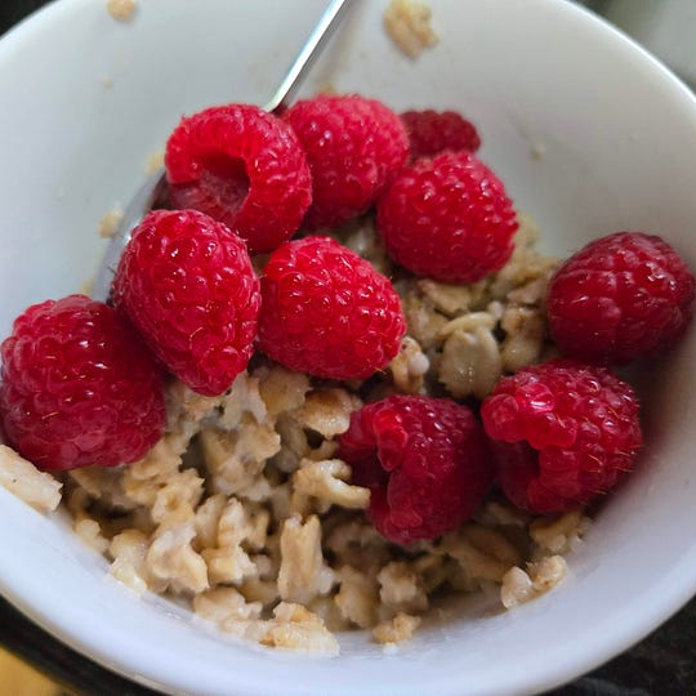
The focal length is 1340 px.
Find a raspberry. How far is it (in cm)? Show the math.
Location: (191, 297)
Edges: (157, 210), (226, 388)
Span in the image = √((226 − 157)² + (388 − 210)²) = 191 px
Real span ≈ 2.3 cm
Depth = focal length × real span / span in the image = 1340 × 2.3 / 191 = 16.1 cm
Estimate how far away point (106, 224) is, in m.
0.196
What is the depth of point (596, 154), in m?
0.195
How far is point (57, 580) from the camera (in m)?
0.151
